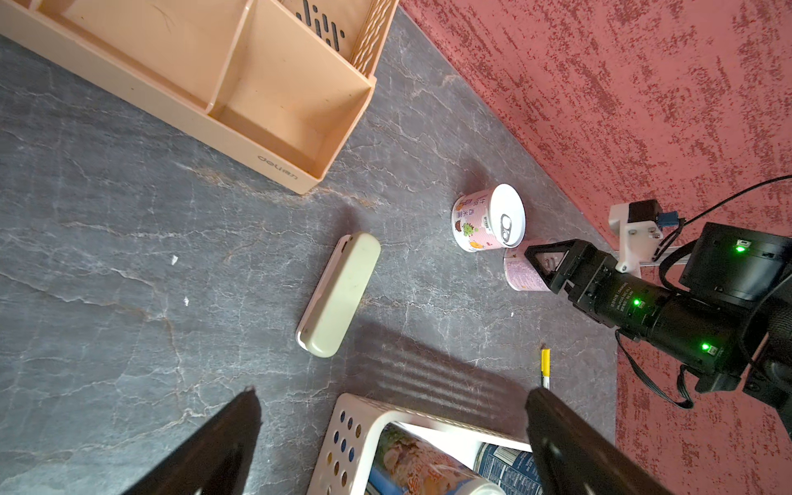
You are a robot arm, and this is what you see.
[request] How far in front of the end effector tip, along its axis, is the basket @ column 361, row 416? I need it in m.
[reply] 0.07 metres
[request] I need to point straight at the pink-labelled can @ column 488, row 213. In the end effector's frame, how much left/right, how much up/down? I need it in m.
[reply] right 0.11 metres, then down 0.03 metres
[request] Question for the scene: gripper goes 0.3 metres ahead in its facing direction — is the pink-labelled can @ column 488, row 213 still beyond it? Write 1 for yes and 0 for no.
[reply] 0
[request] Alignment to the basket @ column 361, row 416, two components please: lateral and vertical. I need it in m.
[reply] left 0.02 metres, then down 0.12 metres
